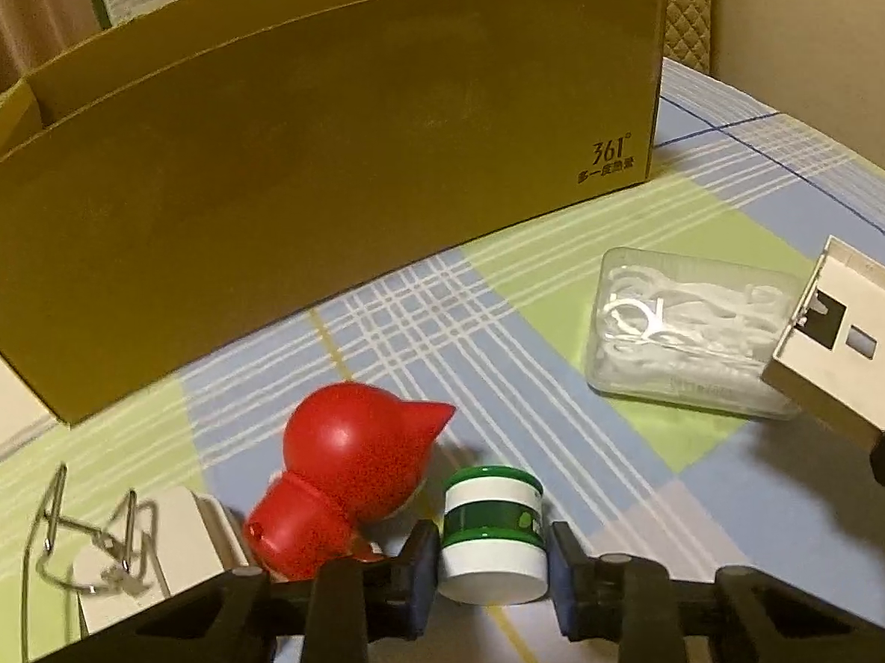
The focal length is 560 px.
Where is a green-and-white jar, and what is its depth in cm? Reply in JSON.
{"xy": [495, 555], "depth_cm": 13.5}
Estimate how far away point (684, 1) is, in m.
0.67
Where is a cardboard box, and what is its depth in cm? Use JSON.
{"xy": [316, 123], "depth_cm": 17.8}
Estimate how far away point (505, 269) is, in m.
0.25
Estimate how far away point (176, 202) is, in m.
0.17
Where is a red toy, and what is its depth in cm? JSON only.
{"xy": [353, 446], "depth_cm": 15.3}
